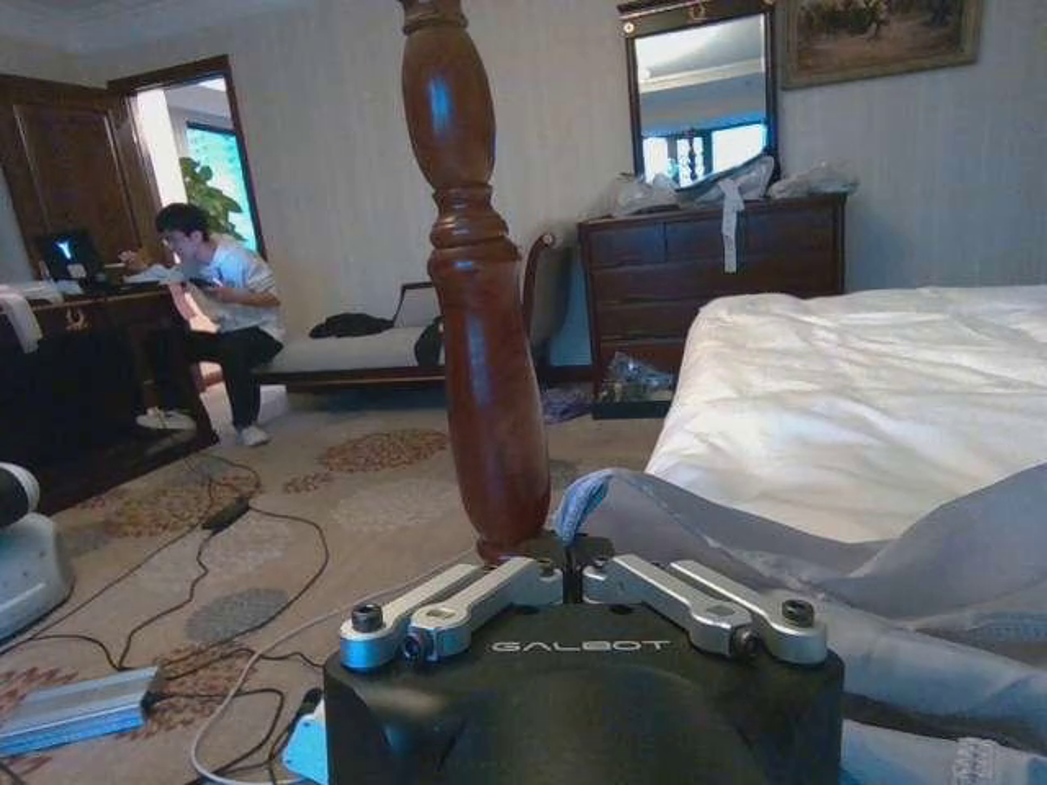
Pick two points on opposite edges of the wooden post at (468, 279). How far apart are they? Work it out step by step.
Real size ~ 8.3 cm
Edges: (433, 285), (519, 272)
Apparent size = sqrt((519 - 433)**2 + (285 - 272)**2) = 87 px
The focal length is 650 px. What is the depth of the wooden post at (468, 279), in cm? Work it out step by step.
Distance = focal length * real size / apparent size = 650 * 8.3 / 87 = 62.0 cm
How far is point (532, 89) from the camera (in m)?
3.41
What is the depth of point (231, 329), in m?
3.26
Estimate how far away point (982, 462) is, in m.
0.52
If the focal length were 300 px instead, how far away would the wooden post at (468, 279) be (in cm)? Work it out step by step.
Distance = focal length * real size / apparent size = 300 * 8.3 / 87 = 28.6 cm
